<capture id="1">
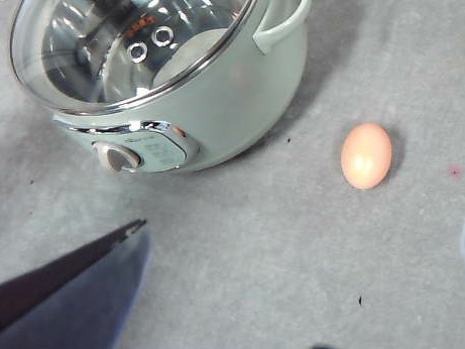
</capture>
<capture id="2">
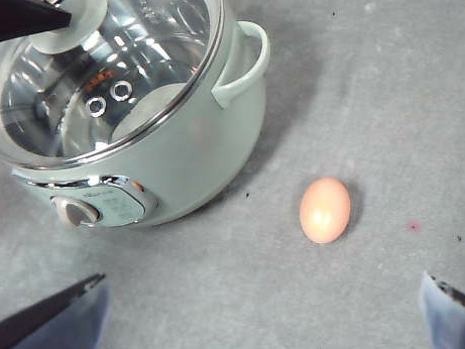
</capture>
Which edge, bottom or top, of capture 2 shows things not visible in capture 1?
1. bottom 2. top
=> 2.
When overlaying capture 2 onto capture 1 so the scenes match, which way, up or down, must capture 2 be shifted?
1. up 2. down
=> 1.
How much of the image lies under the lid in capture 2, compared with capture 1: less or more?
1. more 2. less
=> 2.
